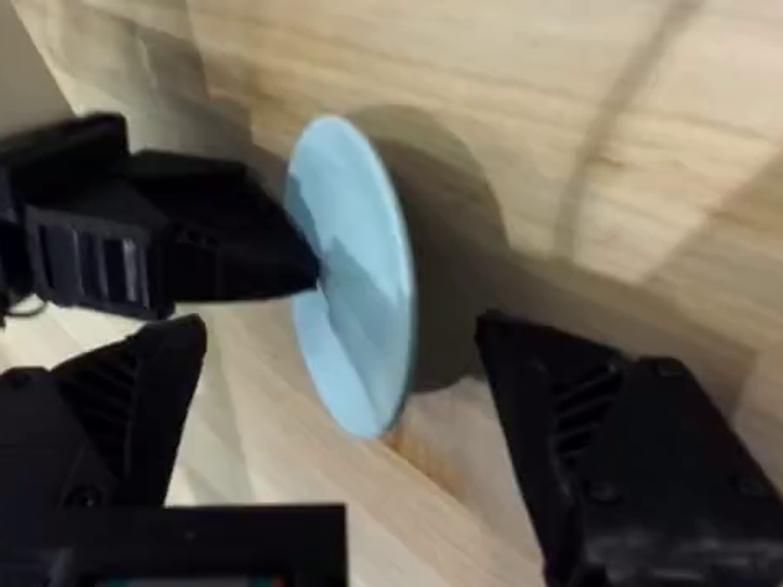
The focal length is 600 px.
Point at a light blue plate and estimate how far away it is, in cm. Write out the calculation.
Location: (353, 315)
Opposite edges: (342, 120), (362, 435)
Size in pixels = √((362 − 342)² + (435 − 120)²) = 316 px
Physical size ≈ 11.1 cm
Distance from the camera = focal length × physical size / size in pixels = 600 × 11.1 / 316 = 21.1 cm
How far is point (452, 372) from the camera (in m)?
0.22
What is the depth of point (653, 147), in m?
0.15
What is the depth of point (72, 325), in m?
0.51
